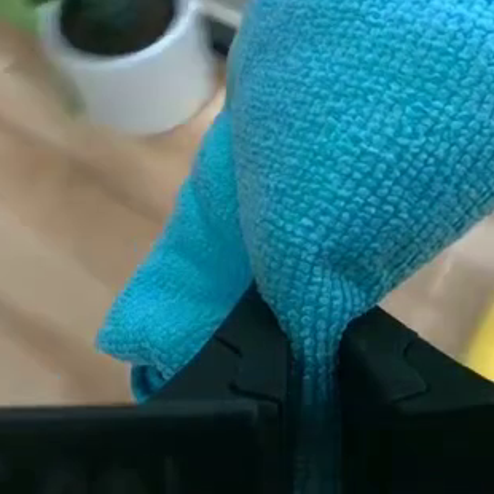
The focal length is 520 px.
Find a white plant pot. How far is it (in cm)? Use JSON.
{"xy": [145, 88], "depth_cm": 32.4}
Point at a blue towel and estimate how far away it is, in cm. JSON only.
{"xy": [426, 85], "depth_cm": 7.9}
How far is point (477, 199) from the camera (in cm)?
8.2
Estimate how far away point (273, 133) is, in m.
0.090
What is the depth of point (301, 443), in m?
0.082
